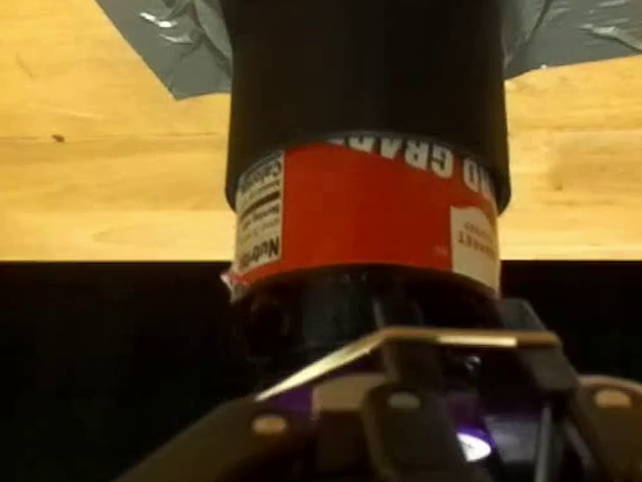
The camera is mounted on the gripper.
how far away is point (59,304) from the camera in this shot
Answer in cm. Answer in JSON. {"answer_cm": 79.7}
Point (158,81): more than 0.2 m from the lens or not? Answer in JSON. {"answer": true}
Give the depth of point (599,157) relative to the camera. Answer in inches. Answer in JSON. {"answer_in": 15.3}
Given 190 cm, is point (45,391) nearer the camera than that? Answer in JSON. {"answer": true}
